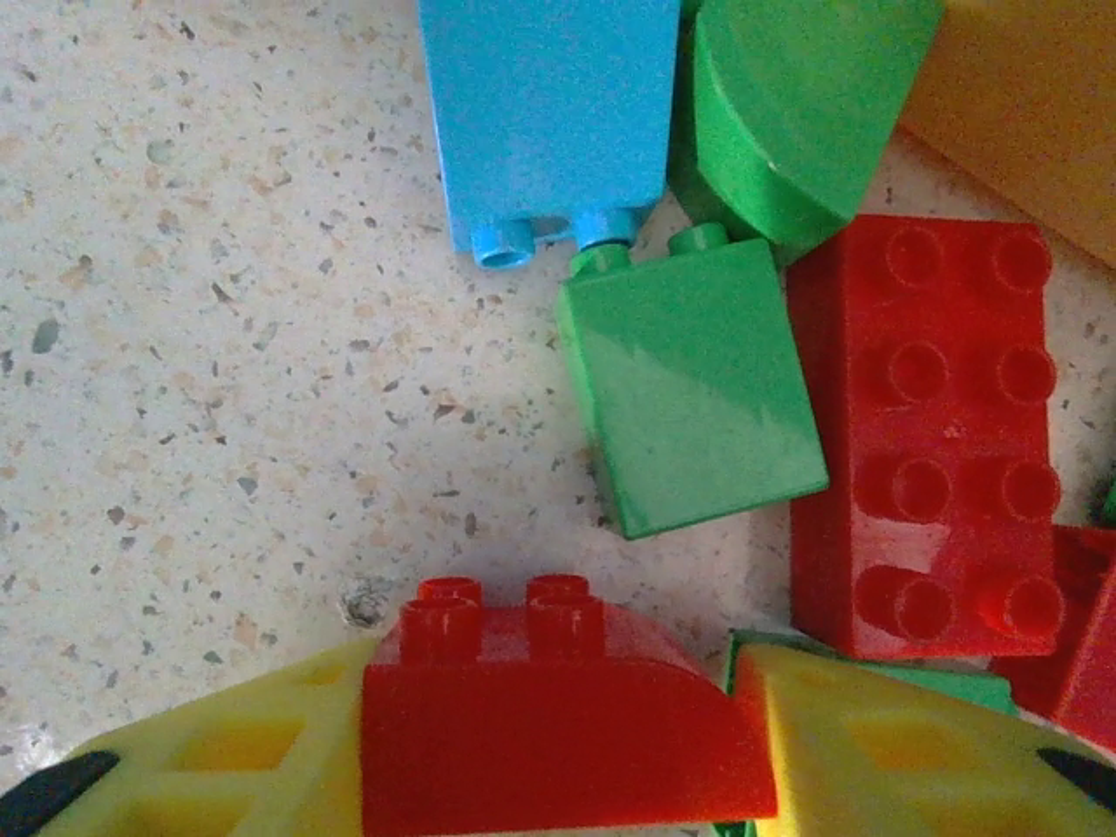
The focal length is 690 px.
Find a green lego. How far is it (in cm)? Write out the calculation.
Position in the image: (680, 344)
Endpoints: (658, 260), (721, 514)
Size in pixels = √((721 − 658)² + (514 − 260)²) = 262 px
True size ≈ 3.7 cm
Distance = focal length × true size ÷ size in pixels = 690 × 3.7 ÷ 262 = 9.7 cm
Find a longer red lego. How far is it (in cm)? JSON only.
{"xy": [1068, 687], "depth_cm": 10.1}
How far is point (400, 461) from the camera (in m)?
0.108
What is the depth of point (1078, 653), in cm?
10.2
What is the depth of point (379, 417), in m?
0.108
